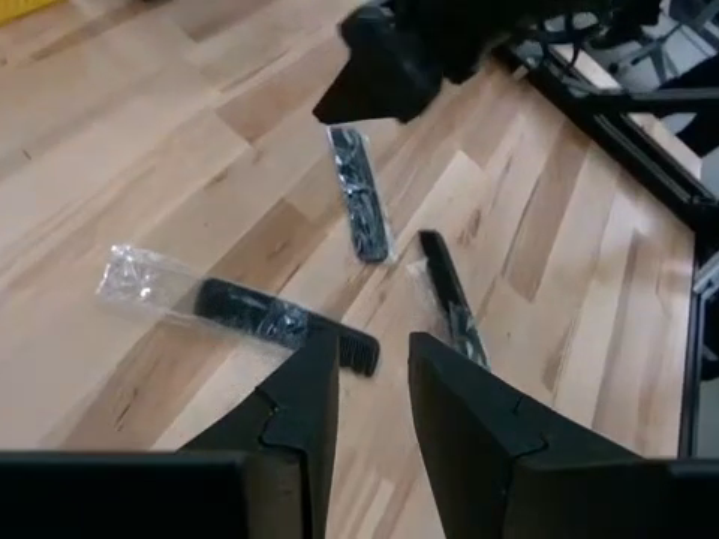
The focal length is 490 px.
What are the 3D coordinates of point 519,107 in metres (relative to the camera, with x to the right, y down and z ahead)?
(0.186, -0.191, 0.584)

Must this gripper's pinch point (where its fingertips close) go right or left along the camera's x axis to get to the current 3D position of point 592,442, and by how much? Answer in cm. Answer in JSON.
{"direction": "right", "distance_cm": 2.6}

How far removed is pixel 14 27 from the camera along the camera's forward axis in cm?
31.1

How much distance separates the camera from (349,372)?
32.2 centimetres

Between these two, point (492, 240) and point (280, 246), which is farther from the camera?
point (492, 240)

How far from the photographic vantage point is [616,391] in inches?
17.40

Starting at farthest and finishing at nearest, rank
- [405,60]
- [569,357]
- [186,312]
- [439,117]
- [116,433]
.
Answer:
[439,117]
[569,357]
[186,312]
[116,433]
[405,60]

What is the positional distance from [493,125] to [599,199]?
0.156 meters

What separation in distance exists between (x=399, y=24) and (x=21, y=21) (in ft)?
0.898

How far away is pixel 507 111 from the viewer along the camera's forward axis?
565mm

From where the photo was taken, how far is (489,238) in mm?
452

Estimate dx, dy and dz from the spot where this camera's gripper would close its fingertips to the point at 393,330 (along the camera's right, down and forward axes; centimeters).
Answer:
(2.1, 2.4, 24.5)

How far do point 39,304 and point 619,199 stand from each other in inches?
23.81

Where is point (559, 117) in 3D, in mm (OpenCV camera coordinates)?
(248, -189, 621)

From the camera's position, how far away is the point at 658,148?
0.662m

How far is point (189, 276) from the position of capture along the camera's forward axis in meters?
0.297

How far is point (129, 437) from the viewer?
24.3 cm

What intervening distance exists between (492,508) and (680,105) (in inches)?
25.38

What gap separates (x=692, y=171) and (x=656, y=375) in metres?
0.351

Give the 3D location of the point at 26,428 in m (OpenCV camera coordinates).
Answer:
(-0.162, 0.078, 0.223)

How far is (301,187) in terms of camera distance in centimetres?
37.2

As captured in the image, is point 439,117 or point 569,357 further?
point 439,117

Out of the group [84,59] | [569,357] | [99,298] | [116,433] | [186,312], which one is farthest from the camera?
[569,357]

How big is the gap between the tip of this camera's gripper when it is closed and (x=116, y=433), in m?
0.195

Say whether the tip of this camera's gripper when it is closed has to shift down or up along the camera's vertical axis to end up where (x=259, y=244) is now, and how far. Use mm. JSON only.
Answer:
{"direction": "up", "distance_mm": 37}

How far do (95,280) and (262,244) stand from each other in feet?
0.358

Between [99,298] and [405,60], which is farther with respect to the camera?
[99,298]
